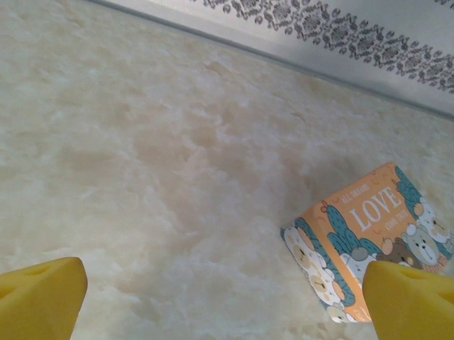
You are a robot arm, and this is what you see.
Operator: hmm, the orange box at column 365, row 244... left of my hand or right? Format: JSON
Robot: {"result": "right"}
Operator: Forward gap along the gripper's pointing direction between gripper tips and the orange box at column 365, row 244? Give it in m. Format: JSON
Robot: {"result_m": 0.158}
